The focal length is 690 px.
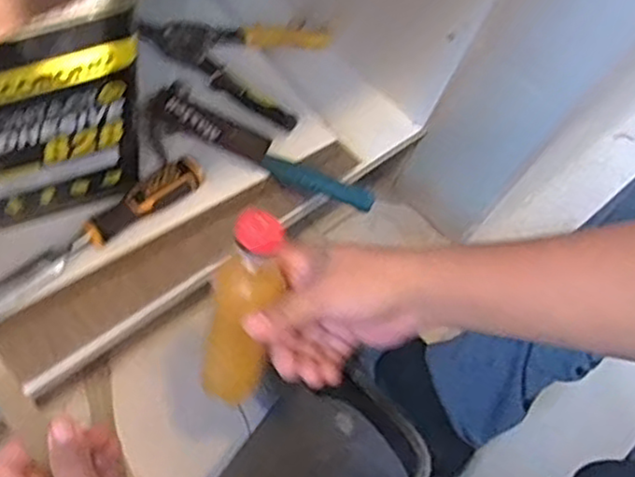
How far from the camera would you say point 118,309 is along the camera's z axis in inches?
25.69

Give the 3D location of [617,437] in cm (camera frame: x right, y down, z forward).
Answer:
(30.7, 20.8, 79.8)

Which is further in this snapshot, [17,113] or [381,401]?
[381,401]

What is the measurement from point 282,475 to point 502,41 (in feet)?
1.511

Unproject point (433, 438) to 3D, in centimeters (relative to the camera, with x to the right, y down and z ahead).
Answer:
(11.5, 20.6, 75.1)

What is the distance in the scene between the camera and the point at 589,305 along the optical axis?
443mm

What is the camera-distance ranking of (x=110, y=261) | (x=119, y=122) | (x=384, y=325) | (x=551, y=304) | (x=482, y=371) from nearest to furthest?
(x=551, y=304)
(x=384, y=325)
(x=119, y=122)
(x=110, y=261)
(x=482, y=371)

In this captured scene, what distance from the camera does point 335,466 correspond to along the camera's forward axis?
0.652 meters

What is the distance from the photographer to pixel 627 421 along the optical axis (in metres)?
0.798

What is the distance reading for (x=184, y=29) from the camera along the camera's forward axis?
78.5 centimetres

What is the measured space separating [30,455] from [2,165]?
0.272m

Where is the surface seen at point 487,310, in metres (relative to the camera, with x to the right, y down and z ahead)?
(0.105, 0.046, 0.469)

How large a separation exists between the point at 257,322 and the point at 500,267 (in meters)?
0.163

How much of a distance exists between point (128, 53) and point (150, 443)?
44.0cm

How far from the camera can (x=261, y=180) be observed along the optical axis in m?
0.711

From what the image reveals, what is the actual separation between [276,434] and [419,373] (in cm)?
18.2

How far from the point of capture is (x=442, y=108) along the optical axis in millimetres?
806

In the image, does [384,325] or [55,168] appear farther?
[55,168]

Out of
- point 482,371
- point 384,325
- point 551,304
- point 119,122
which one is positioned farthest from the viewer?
point 482,371

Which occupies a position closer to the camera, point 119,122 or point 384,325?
point 384,325

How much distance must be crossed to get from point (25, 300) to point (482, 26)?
0.511 metres

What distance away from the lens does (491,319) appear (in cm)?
47.2

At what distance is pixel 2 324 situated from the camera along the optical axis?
59.1 cm
